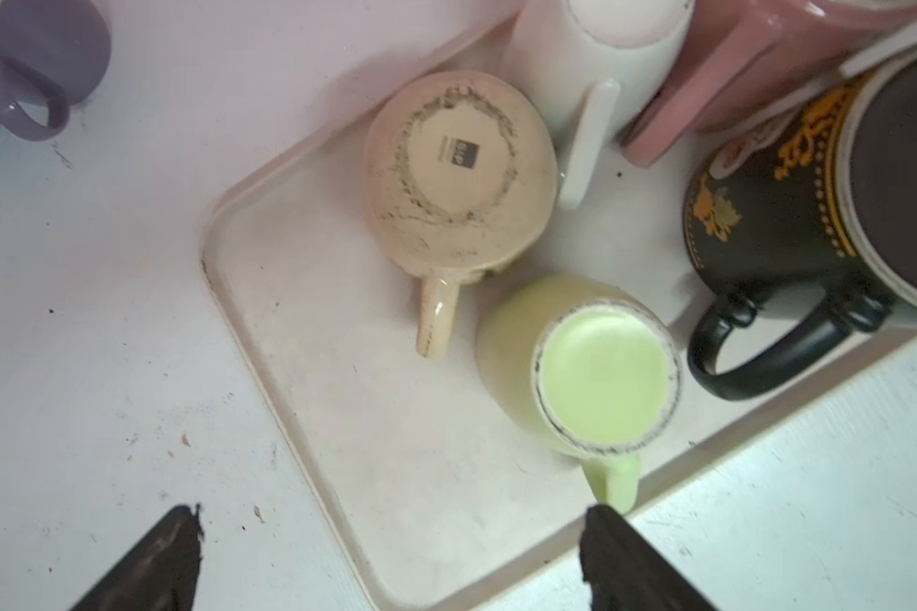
To tap the green mug seen at (x=600, y=382) on the edge farthest from the gripper, which edge should the gripper aim for, right or left as seen by the camera? -> right
If this photo were printed as a transparency, would the green mug seen at (x=600, y=382) appear on the right or left when viewed face-down? -> left
